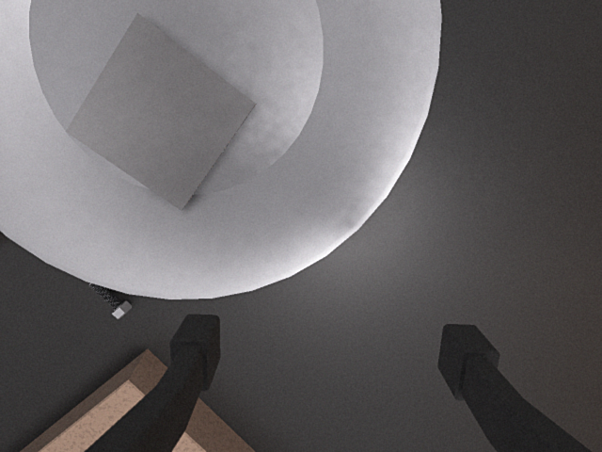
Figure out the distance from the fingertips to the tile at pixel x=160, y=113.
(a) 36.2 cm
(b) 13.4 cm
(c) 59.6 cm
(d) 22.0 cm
(b)

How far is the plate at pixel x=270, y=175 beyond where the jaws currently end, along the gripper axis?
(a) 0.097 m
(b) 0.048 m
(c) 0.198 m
(a)

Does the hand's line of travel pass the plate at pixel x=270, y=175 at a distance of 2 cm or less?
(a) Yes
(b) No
(b)

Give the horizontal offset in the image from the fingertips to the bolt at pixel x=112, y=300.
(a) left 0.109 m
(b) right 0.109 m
(a)

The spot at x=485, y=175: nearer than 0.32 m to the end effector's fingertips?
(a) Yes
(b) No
(a)

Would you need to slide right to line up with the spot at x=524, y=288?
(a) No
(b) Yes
(b)

